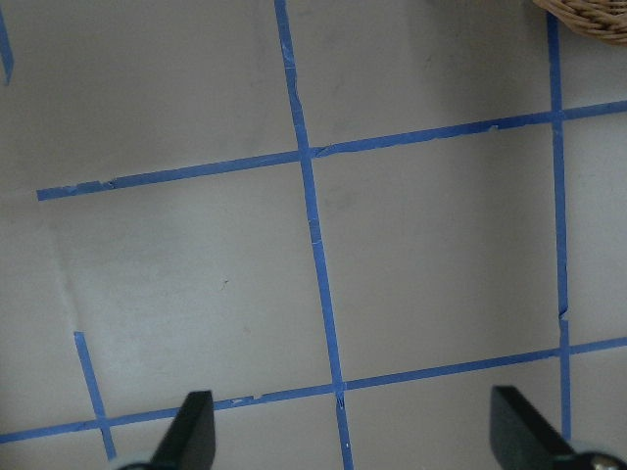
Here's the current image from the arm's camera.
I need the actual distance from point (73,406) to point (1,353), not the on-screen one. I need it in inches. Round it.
3 in
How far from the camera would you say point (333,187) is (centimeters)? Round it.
43 cm
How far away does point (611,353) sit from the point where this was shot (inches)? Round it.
19 in
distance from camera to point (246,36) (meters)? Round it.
0.40 m
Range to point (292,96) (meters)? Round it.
0.41 m
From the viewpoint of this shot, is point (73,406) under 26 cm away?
nope
